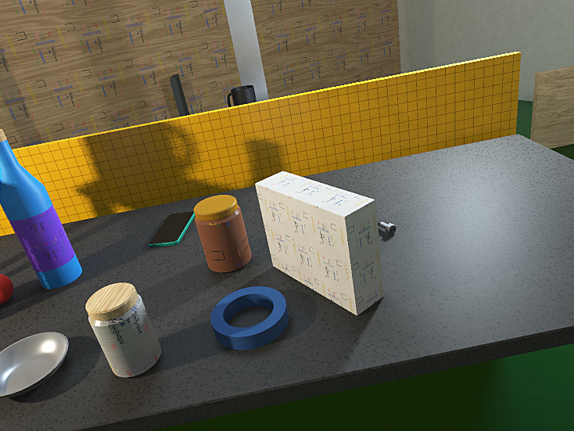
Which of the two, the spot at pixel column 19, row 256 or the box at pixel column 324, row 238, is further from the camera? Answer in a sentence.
The spot at pixel column 19, row 256 is the more distant one.
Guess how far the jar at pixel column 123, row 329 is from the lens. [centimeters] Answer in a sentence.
It's 56.6 cm away.
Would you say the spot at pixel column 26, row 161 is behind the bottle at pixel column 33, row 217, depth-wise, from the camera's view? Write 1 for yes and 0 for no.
1
